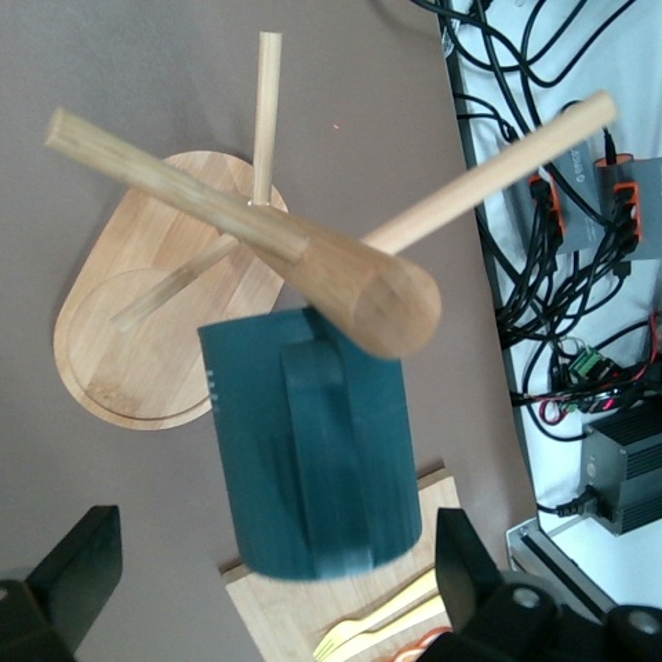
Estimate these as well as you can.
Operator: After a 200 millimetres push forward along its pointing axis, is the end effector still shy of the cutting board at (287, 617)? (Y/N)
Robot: Y
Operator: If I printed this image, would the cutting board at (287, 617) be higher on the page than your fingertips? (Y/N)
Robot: N
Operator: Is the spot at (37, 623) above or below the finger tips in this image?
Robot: below
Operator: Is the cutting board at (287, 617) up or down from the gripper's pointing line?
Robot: down
